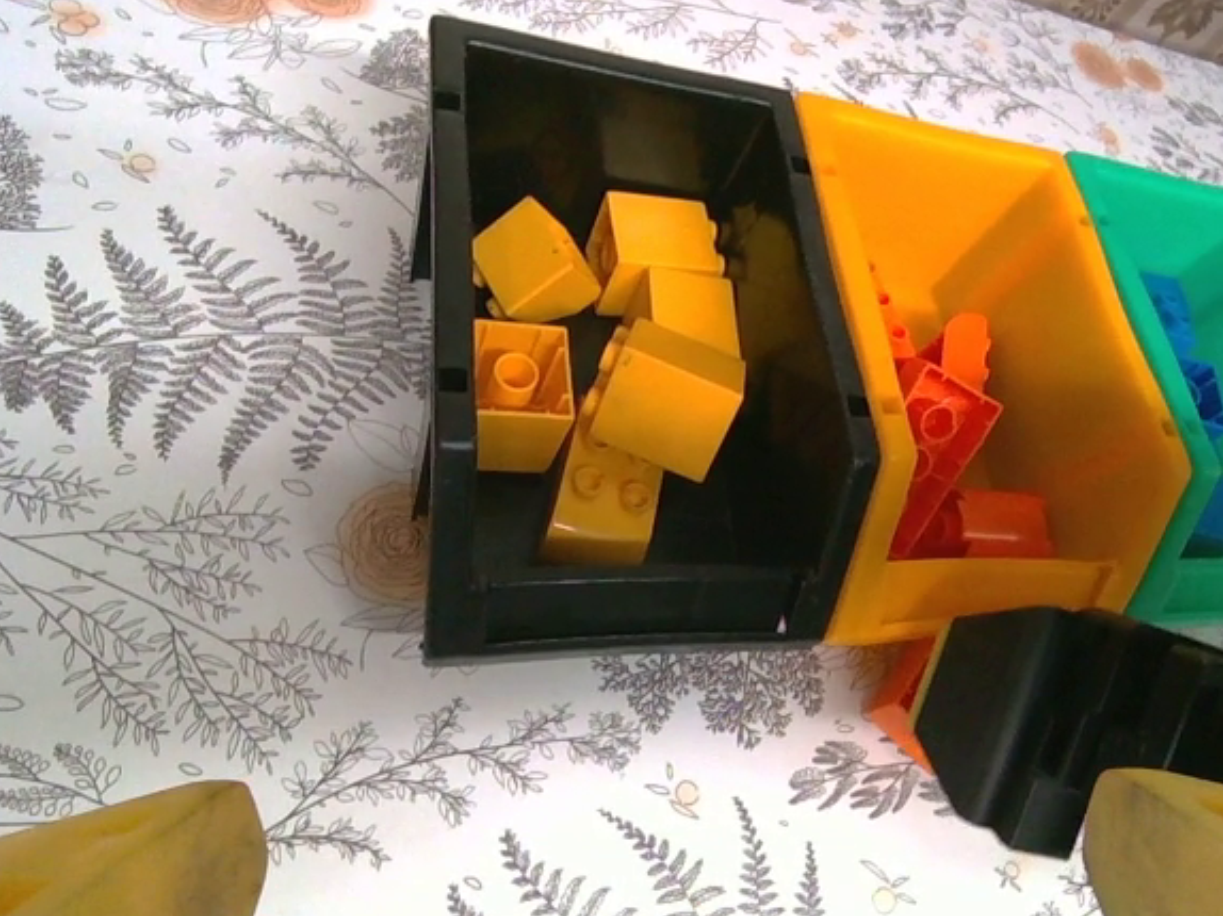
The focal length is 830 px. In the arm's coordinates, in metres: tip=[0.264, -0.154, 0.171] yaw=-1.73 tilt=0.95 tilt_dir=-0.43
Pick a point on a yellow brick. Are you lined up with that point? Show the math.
Yellow brick: at (533, 269)
Spot straight below the gripper: (470, 873)
Error right in the picture ≈ 0.000 m
Error up in the picture ≈ 0.187 m
Picture right, in the arm's axes = (cos(yaw), sin(yaw)) = (cos(-1.73), sin(-1.73)) = (-0.159, -0.987)
Picture up, in the arm's axes = (-sin(yaw), cos(yaw)) = (0.987, -0.159)
Move = error right * picture right + error up * picture up = 0.000 * (-0.159, -0.987) + 0.187 * (0.987, -0.159) = (0.185, -0.030) m
Goal = tip + move = (0.264, -0.154) + (0.185, -0.030) = (0.449, -0.184) m
Length of the move = sqrt(0.185^2 + (-0.030)^2) = 0.187 m
Lined up (within 0.02 m)? 0.187 >= 0.02, so no
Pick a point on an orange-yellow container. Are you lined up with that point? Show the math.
Orange-yellow container: at (970, 222)
Spot straight below the gripper: (470, 873)
Error right in the picture ≈ 0.171 m
Error up in the picture ≈ 0.240 m
Picture right, in the arm's axes = (cos(yaw), sin(yaw)) = (cos(-1.73), sin(-1.73)) = (-0.159, -0.987)
Picture up, in the arm's axes = (-sin(yaw), cos(yaw)) = (0.987, -0.159)
Move = error right * picture right + error up * picture up = 0.171 * (-0.159, -0.987) + 0.240 * (0.987, -0.159) = (0.210, -0.207) m
Goal = tip + move = (0.264, -0.154) + (0.210, -0.207) = (0.474, -0.361) m
Length of the move = sqrt(0.210^2 + (-0.207)^2) = 0.295 m
Lined up (within 0.02 m)? 0.295 >= 0.02, so no
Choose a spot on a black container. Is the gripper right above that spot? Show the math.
Black container: at (561, 124)
Spot straight below the gripper: (470, 873)
Error right in the picture ≈ 0.001 m
Error up in the picture ≈ 0.221 m
Picture right, in the arm's axes = (cos(yaw), sin(yaw)) = (cos(-1.73), sin(-1.73)) = (-0.159, -0.987)
Picture up, in the arm's axes = (-sin(yaw), cos(yaw)) = (0.987, -0.159)
Move = error right * picture right + error up * picture up = 0.001 * (-0.159, -0.987) + 0.221 * (0.987, -0.159) = (0.218, -0.036) m
Goal = tip + move = (0.264, -0.154) + (0.218, -0.036) = (0.482, -0.190) m
Length of the move = sqrt(0.218^2 + (-0.036)^2) = 0.221 m
Lined up (within 0.02 m)? 0.221 >= 0.02, so no
